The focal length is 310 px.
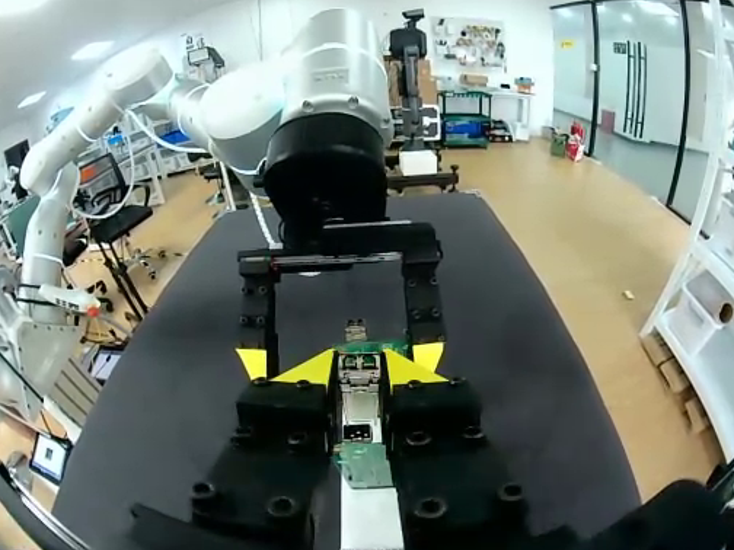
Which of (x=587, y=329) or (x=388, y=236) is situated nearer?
(x=388, y=236)

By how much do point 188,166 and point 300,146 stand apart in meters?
4.942

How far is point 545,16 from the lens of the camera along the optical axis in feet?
8.391

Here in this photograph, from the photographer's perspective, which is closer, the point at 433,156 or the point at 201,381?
the point at 201,381

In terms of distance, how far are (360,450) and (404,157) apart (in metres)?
2.032

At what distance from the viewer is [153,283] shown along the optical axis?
1.842 metres

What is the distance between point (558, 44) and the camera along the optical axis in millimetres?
2785

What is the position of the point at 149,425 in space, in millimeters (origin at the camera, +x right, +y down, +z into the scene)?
(-276, 203, 286)

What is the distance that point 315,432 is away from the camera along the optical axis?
0.249 ft

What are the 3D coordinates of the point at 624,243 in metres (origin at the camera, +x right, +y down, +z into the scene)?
(1.810, -0.161, 1.603)

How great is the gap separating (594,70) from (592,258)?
3.016 m

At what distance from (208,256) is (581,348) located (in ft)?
4.689

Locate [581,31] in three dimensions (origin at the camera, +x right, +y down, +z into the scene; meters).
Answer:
(2.846, -3.084, 2.281)

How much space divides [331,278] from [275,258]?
1.020ft

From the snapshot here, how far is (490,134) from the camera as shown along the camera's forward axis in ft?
11.301

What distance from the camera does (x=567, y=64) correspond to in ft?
9.310

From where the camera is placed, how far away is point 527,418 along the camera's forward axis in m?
0.274

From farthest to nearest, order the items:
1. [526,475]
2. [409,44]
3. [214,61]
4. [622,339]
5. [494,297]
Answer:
[214,61] > [409,44] > [622,339] > [494,297] > [526,475]

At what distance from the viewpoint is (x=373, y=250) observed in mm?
187

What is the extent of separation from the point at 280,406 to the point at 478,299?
404 millimetres

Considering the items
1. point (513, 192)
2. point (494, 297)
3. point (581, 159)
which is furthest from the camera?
point (581, 159)

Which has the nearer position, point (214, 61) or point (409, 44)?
point (409, 44)

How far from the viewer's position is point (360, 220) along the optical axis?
0.629 feet
